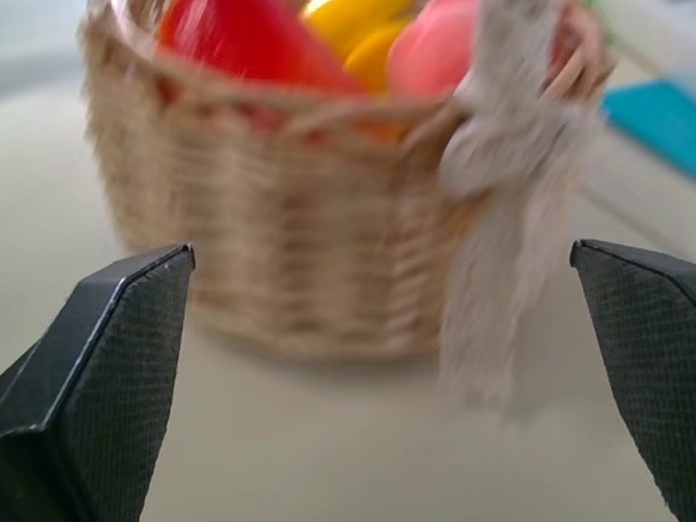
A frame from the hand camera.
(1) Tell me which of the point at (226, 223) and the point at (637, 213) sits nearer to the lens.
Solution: the point at (226, 223)
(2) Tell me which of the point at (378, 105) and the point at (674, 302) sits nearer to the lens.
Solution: the point at (674, 302)
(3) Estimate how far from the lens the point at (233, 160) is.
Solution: about 14.9 centimetres
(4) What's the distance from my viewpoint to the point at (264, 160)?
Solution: about 14.6 centimetres
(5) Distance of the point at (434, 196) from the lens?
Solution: about 14.7 centimetres
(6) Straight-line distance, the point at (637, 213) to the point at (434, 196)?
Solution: about 17.1 centimetres
